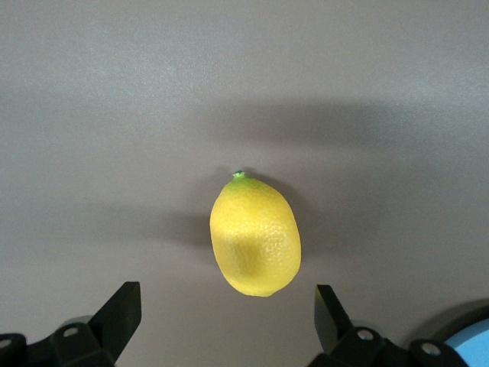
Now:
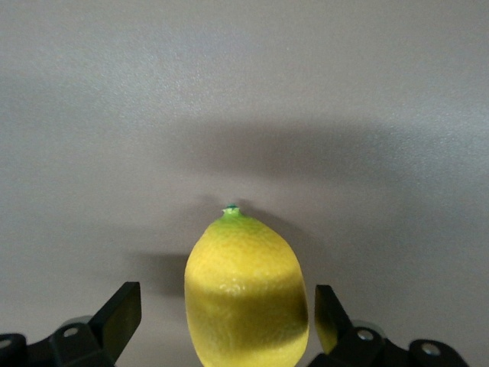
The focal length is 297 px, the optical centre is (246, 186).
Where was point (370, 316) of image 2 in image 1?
[351, 248]
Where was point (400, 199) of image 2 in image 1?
[365, 157]
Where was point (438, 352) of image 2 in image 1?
on the gripper
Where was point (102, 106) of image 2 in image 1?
[136, 107]
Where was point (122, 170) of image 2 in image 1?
[155, 153]
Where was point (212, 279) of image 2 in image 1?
[229, 221]
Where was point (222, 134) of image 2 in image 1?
[227, 119]
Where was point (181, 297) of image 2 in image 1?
[205, 242]
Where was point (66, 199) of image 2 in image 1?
[115, 179]
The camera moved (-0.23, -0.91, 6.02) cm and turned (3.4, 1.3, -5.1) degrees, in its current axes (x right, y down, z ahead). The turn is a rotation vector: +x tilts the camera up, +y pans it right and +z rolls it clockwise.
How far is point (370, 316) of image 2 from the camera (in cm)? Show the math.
In image 1: (351, 248)
Lens distortion: small
Without the rotation = (351, 248) rotated by (-3.4, -1.3, 5.1) degrees = (338, 275)
Shift in y = 275 - 316 = -41 px
Pixels from centre = 275 - 186 = 89 px
Depth = (focal length * move down - pixels from centre * move ahead) / shift = (297 * (-0.91) - 89 * 6.02) / (-41) = (-270.27 - 535.78) / (-41) = -806.05 / (-41) = 19.7 cm
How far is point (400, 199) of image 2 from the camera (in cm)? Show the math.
In image 1: (365, 157)
Lens distortion: small
Without the rotation = (365, 157) rotated by (-3.4, -1.3, 5.1) degrees = (358, 185)
Shift in x = 358 - 400 = -42 px
Pixels from centre = 358 - 246 = 112 px
Depth = (focal length * move right - pixels from centre * move ahead) / shift = (297 * (-0.23) - 112 * 6.02) / (-42) = (-68.31 - 674.24) / (-42) = -742.55 / (-42) = 17.7 cm
